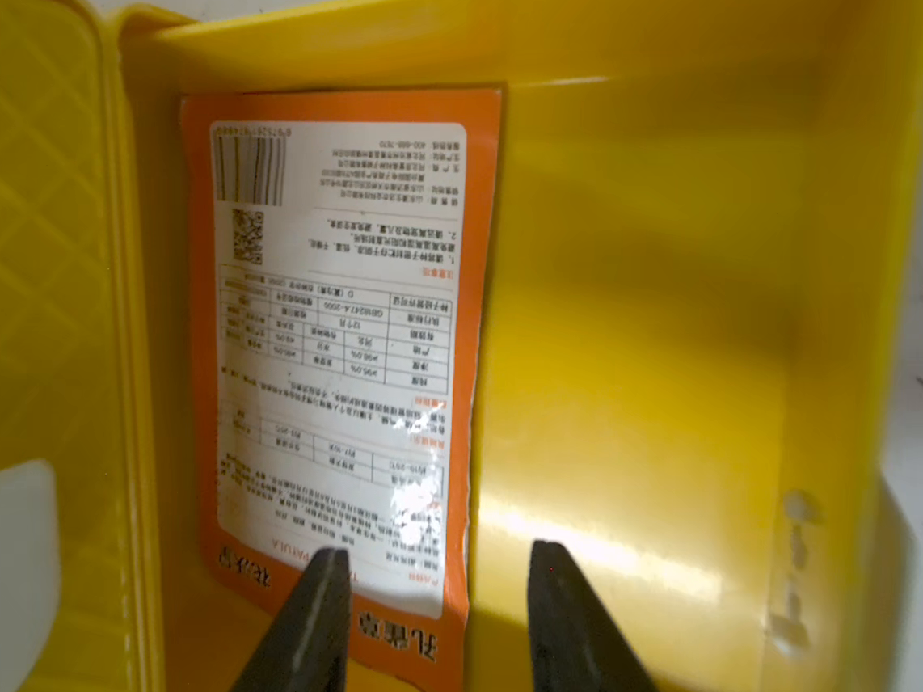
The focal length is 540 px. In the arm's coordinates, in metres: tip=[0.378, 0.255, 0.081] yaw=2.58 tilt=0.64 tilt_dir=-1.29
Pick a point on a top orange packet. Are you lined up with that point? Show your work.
Top orange packet: at (340, 189)
Spot straight below the gripper: (546, 453)
Gap right in the picture: about -0.062 m
Gap up in the picture: about 0.069 m
Picture right, in the arm's axes = (cos(yaw), sin(yaw)) = (cos(2.58), sin(2.58)) = (-0.846, 0.533)
Picture up, in the arm's axes = (-sin(yaw), cos(yaw)) = (-0.533, -0.846)
Move = gap right * picture right + gap up * picture up = -0.062 * (-0.846, 0.533) + 0.069 * (-0.533, -0.846) = (0.016, -0.091) m
New position = tip + move = (0.378, 0.255) + (0.016, -0.091) = (0.394, 0.164) m
Length of the move = sqrt(0.016^2 + (-0.091)^2) = 0.092 m
Lined up (within 0.02 m)? 0.092 >= 0.02, so no
